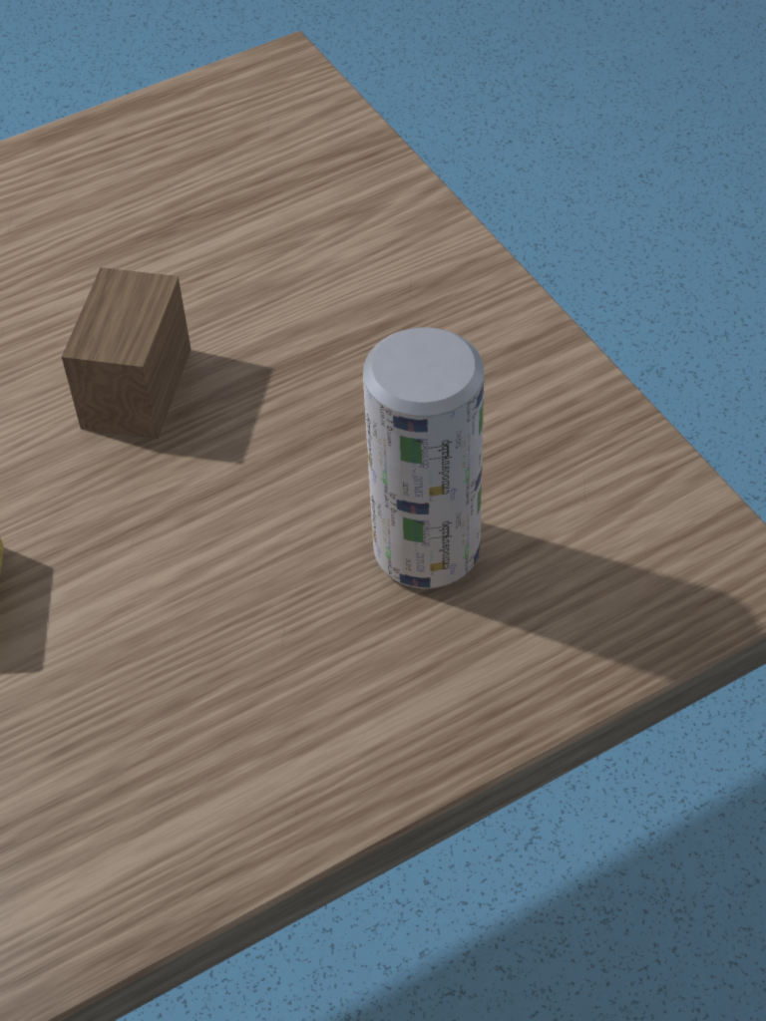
Q: Checking: how far is the can located at (425,455) from my camera right now? Answer in a sentence.
A: Along the camera's viewing axis, the can located at (425,455) is 723mm out.
Q: From where the camera sits, does the block located at (128,352) lie nearer than point (404,411)?
A: no
Q: Tell me how far it is between the can located at (425,455) and the block located at (128,352). Answer in a sentence.
A: The direct distance between the can located at (425,455) and the block located at (128,352) works out to 195mm.
Q: Measured from the camera, is point (95,380) farther than point (379,368)?
A: yes
